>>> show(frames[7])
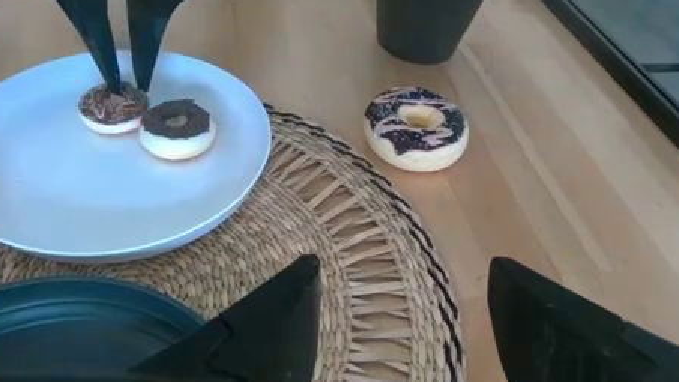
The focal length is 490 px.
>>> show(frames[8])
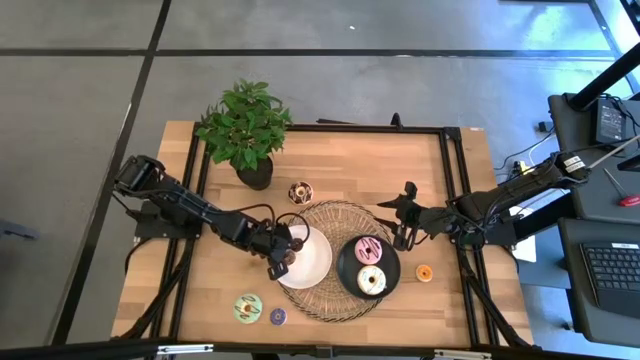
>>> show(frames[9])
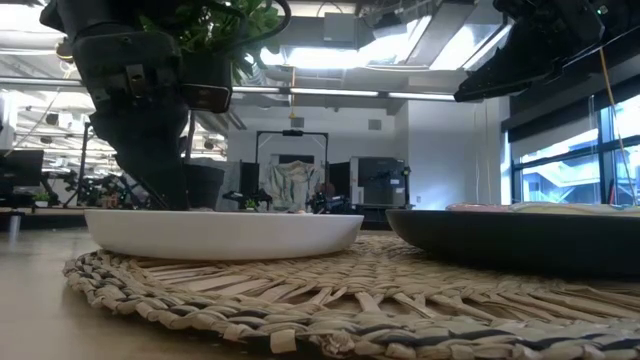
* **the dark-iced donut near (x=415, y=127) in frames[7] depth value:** 37.3 cm
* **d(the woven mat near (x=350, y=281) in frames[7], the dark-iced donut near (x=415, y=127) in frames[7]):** 13.8 cm
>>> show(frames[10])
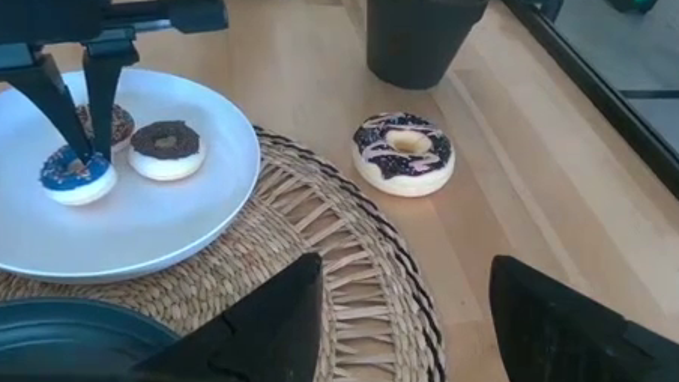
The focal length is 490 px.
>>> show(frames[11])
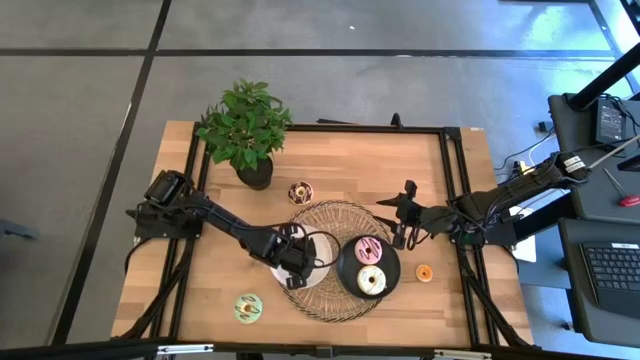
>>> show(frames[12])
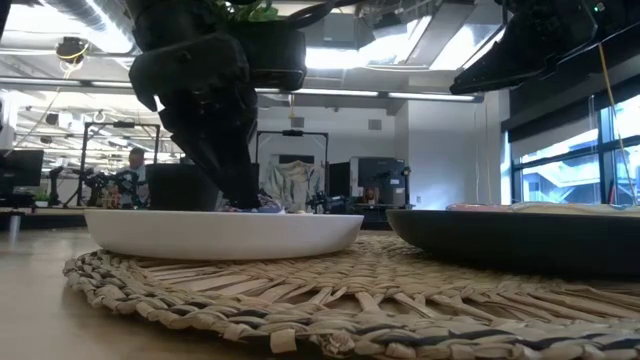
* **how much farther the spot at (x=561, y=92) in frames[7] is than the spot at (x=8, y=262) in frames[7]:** 19.5 cm
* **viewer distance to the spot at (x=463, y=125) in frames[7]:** 37.8 cm
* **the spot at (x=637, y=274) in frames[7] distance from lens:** 33.3 cm
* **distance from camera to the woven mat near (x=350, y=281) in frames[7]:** 29.9 cm
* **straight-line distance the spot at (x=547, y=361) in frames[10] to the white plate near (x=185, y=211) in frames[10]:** 28.7 cm
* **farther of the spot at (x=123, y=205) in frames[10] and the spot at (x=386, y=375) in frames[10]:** the spot at (x=123, y=205) in frames[10]
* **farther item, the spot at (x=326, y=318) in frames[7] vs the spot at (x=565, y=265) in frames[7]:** the spot at (x=565, y=265) in frames[7]
